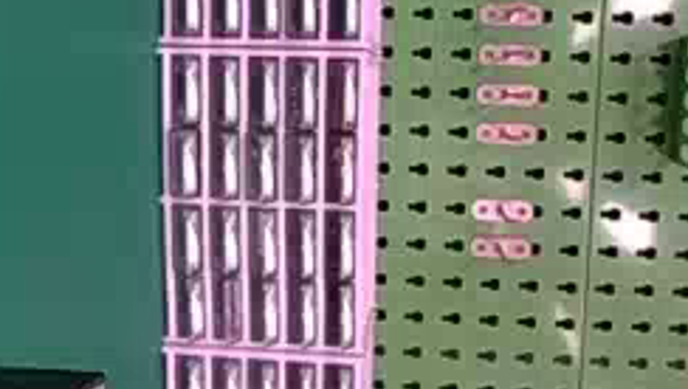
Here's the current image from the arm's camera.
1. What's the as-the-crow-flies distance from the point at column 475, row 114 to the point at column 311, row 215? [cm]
25.8
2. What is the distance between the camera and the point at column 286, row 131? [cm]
64.8
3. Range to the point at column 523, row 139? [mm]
762
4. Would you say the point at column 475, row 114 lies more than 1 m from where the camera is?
No.
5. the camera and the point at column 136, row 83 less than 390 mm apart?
No.
